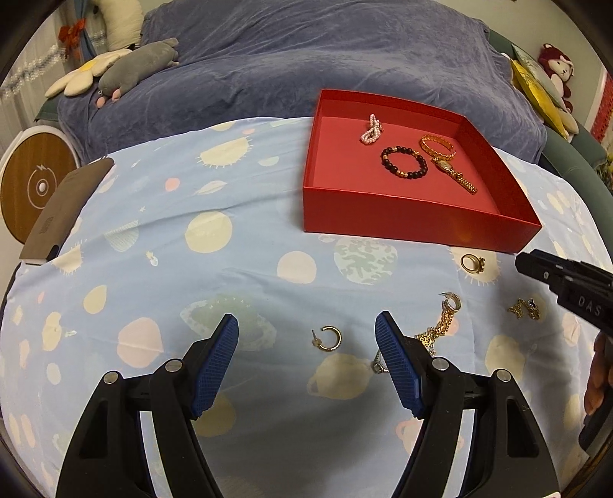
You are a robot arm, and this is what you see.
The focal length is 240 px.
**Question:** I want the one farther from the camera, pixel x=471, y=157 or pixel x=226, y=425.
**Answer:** pixel x=471, y=157

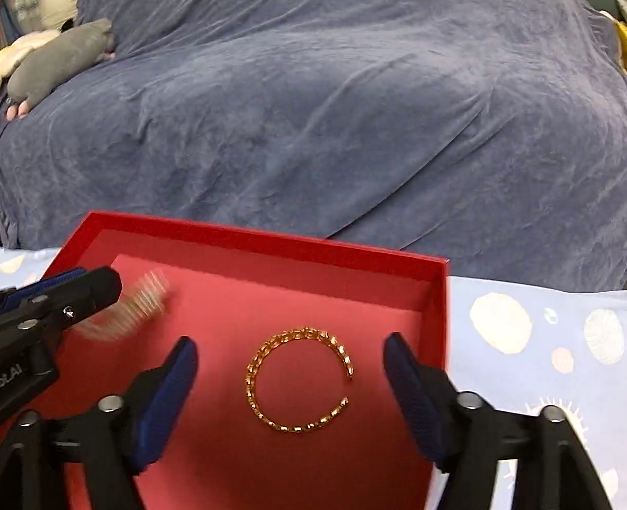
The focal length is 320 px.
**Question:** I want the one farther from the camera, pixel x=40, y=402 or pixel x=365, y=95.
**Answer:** pixel x=365, y=95

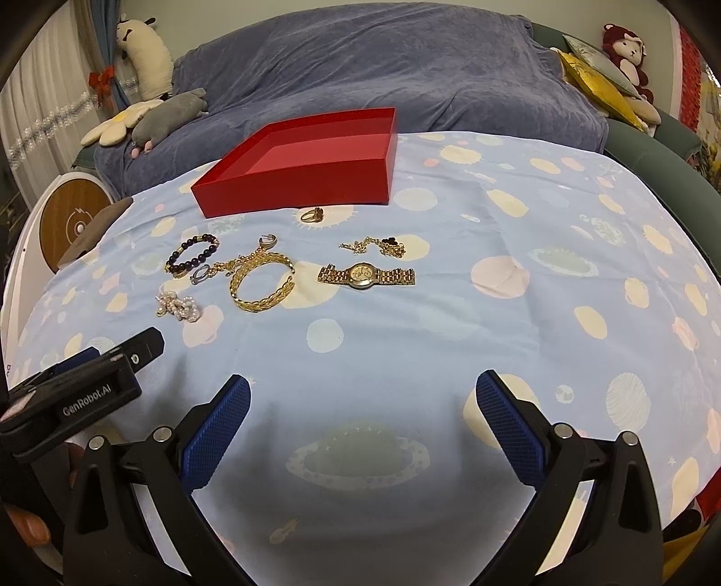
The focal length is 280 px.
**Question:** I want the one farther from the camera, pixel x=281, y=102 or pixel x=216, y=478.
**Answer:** pixel x=281, y=102

